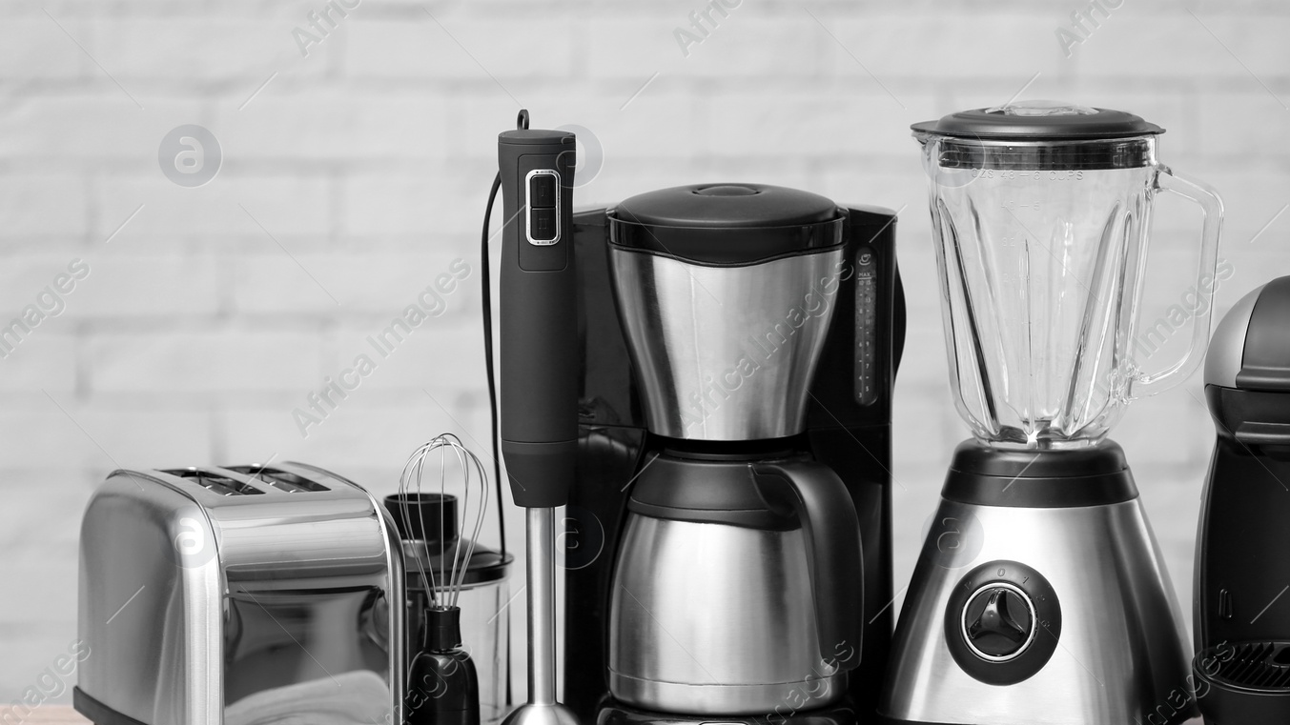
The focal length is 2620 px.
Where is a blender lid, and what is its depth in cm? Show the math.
Position in the image: (1036, 121)
Opposite edges: (911, 128), (1164, 130)
Size in the image = sqrt((1164 - 911)^2 + (130 - 128)^2) = 253 px
True size ≈ 15.1 cm
Distance = focal length * true size / size in the image = 2620 * 15.1 / 253 = 156.4 cm
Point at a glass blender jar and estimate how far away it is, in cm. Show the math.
Position in the image: (1050, 266)
Opposite edges: (1044, 101), (1059, 443)
Size in the image = sqrt((1059 - 1044)^2 + (443 - 101)^2) = 342 px
True size ≈ 21.4 cm
Distance = focal length * true size / size in the image = 2620 * 21.4 / 342 = 163.9 cm
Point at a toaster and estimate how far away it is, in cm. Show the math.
Position in the image: (241, 616)
Opposite edges: (80, 562), (403, 669)
Size in the image = sqrt((403 - 80)^2 + (669 - 562)^2) = 340 px
True size ≈ 19.6 cm
Distance = focal length * true size / size in the image = 2620 * 19.6 / 340 = 151.0 cm
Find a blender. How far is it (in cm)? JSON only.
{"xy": [1041, 444], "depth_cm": 161.3}
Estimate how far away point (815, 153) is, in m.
1.979
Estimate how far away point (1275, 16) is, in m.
1.966
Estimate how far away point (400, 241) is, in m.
1.985
